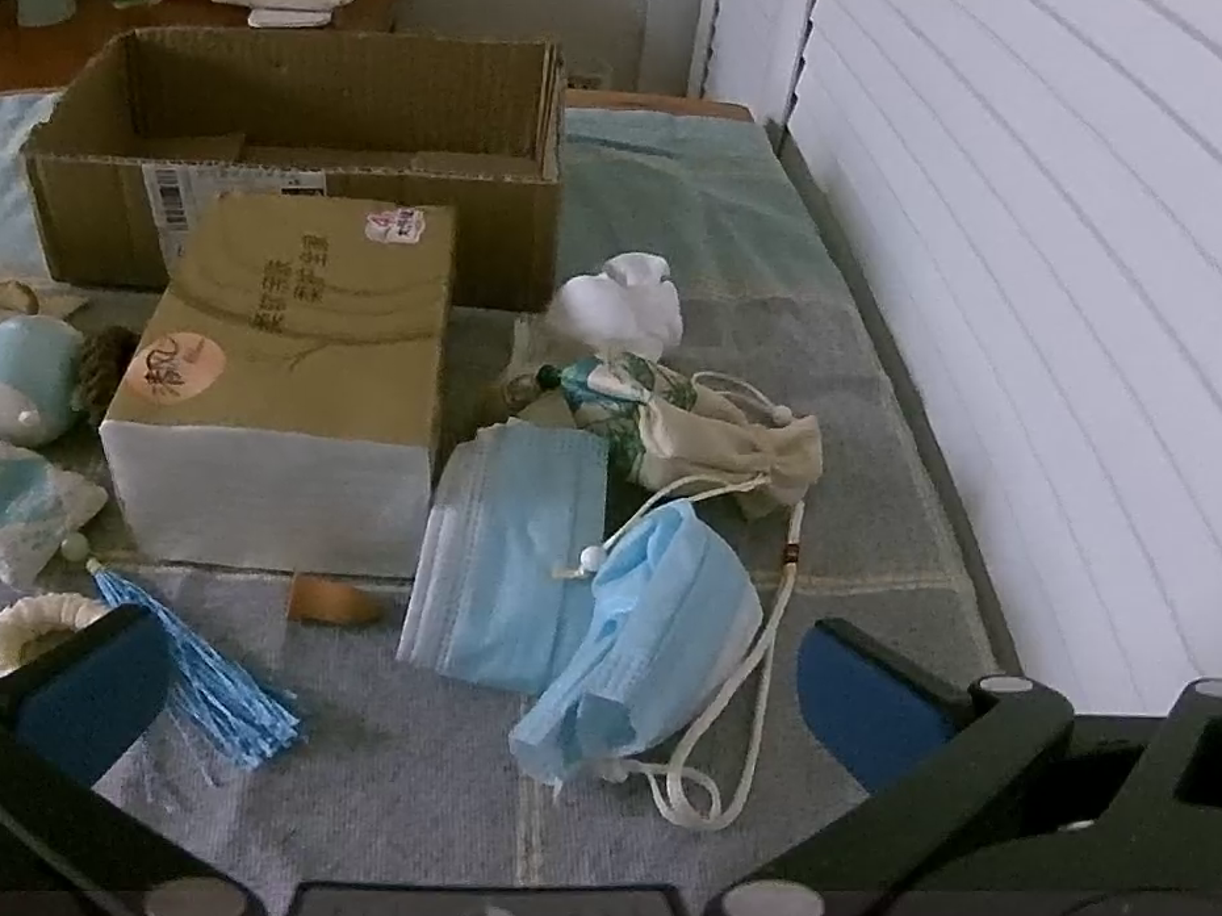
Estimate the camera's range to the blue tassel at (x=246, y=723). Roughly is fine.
The depth is 25 cm.
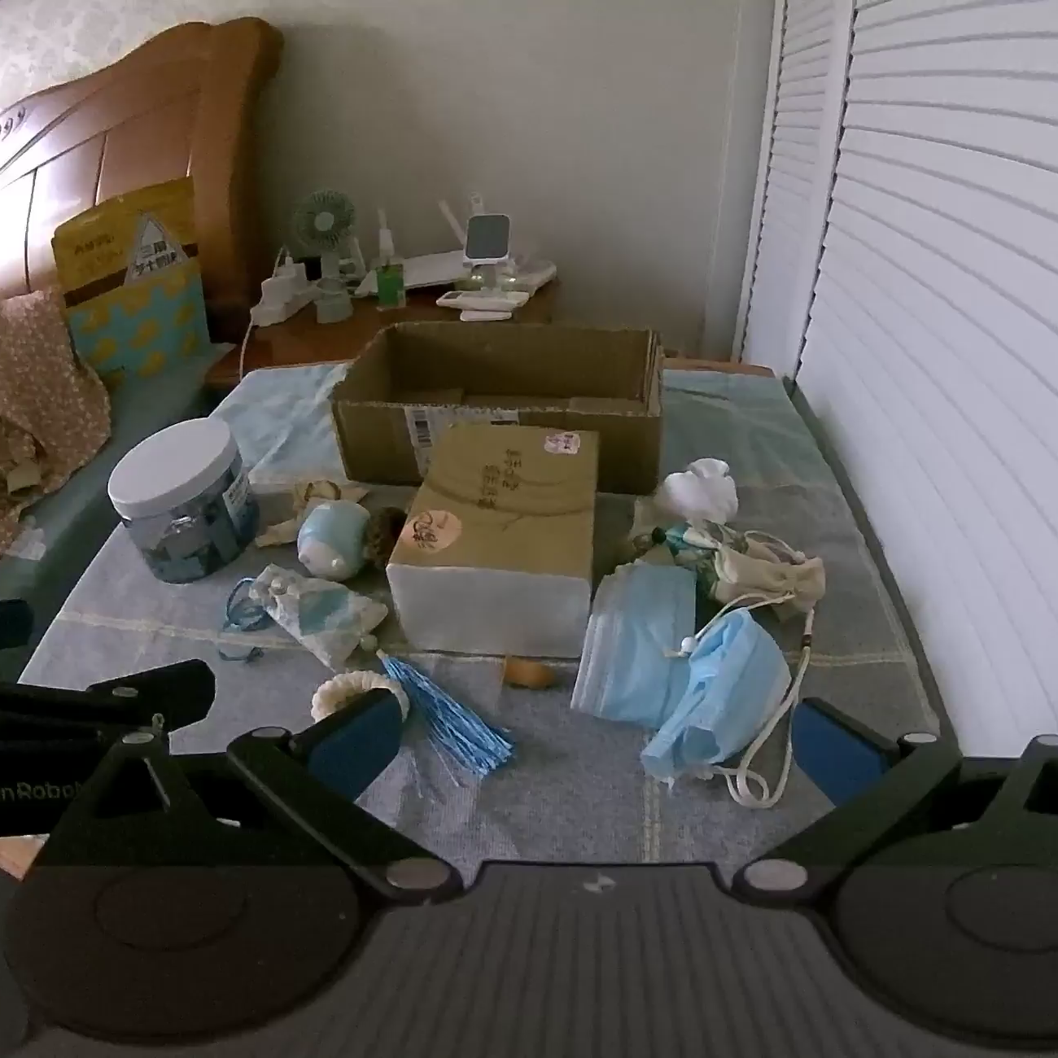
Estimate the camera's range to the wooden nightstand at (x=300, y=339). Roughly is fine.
The depth is 76 cm.
